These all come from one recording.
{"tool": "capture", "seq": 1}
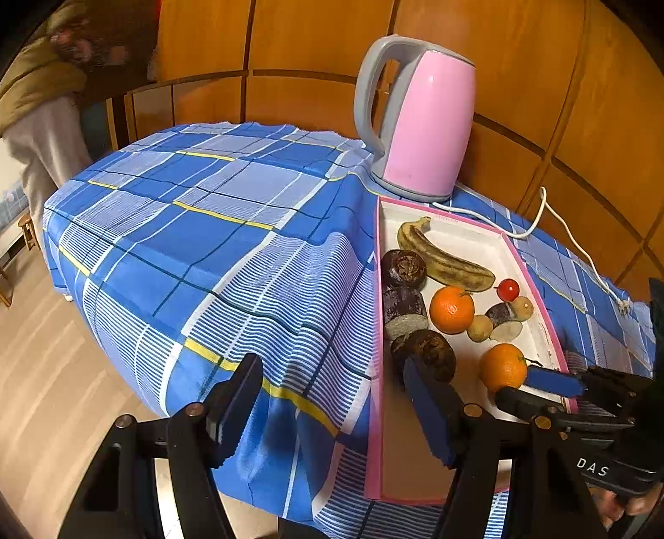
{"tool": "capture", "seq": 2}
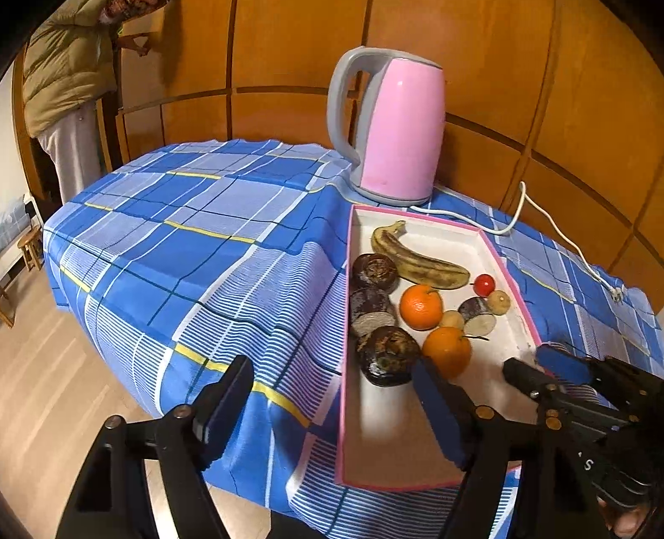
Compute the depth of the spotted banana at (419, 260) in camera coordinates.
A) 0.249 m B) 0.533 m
A)
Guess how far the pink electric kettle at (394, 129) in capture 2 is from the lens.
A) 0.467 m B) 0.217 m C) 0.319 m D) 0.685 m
C)
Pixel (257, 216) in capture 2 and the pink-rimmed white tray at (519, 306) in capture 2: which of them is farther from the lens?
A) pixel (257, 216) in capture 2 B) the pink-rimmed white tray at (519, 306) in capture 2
A)
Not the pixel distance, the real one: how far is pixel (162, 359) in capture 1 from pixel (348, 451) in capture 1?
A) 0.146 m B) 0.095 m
A)
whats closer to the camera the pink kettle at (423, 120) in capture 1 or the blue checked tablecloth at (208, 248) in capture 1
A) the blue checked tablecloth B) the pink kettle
A)
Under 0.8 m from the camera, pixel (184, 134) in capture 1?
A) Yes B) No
A)
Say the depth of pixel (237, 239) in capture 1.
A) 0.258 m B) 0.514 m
A)
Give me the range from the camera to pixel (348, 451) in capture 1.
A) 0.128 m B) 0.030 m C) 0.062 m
A)
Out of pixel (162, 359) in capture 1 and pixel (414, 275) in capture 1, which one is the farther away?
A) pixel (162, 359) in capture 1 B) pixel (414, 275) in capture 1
B)
